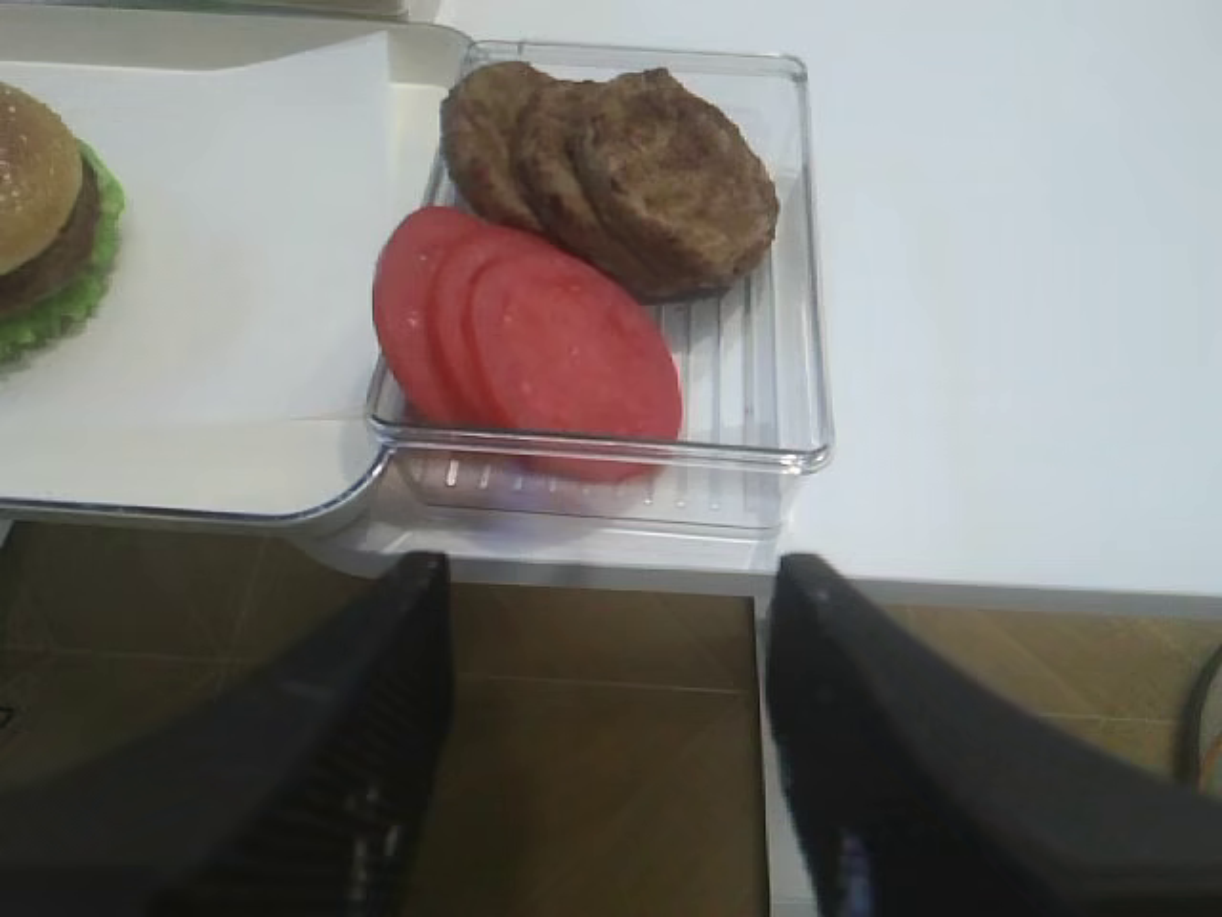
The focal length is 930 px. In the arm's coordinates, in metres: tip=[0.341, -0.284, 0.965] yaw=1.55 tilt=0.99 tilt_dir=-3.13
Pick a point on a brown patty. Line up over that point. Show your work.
Brown patty: pixel (44, 276)
Where the gripper would land: (635, 851)
Gap right in the picture ≈ -0.195 m
Gap up in the picture ≈ 0.173 m
Picture right, in the arm's axes = (cos(yaw), sin(yaw)) = (cos(1.55), sin(1.55)) = (0.021, 1.000)
Picture up, in the arm's axes = (-sin(yaw), cos(yaw)) = (-1.000, 0.021)
Move = gap right × picture right + gap up × picture up = -0.195 × (0.021, 1.000) + 0.173 × (-1.000, 0.021) = (-0.177, -0.191) m
Target = tip + move = (0.341, -0.284) + (-0.177, -0.191) = (0.164, -0.475) m
Length of the move = √((-0.177)² + (-0.191)²) = 0.260 m
Lined up before the move (within 0.02 m)? 0.260 ≥ 0.02, so no
